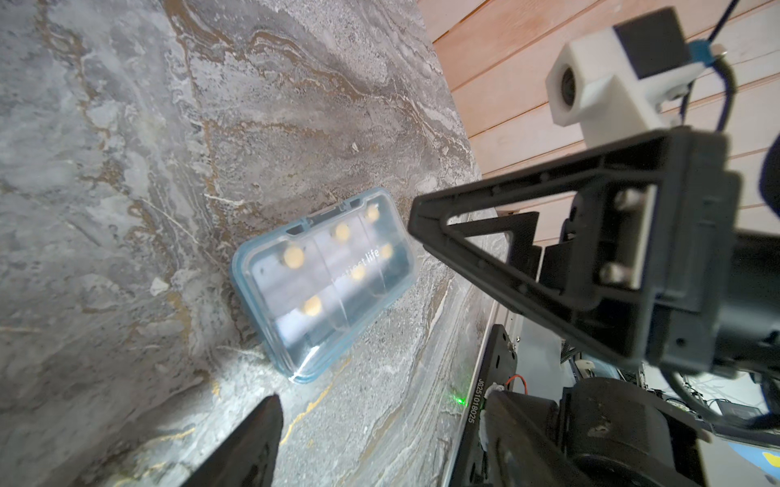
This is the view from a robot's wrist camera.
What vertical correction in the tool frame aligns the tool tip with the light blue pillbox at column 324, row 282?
0.1 cm up
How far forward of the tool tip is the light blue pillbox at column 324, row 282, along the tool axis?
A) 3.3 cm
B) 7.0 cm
B
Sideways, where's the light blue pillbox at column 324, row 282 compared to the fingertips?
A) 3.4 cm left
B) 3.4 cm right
A
